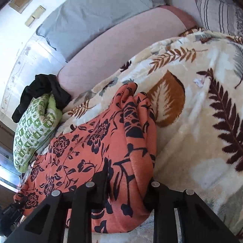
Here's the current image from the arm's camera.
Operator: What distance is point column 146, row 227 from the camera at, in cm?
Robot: 9.2 centimeters
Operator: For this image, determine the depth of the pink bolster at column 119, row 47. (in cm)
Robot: 38.3 centimeters
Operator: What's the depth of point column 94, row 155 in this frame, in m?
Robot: 0.199 meters
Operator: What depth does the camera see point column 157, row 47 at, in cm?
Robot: 35.2 centimeters
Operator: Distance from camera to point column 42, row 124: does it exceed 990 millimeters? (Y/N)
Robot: N
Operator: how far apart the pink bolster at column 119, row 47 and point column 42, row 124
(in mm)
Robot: 442 millimeters
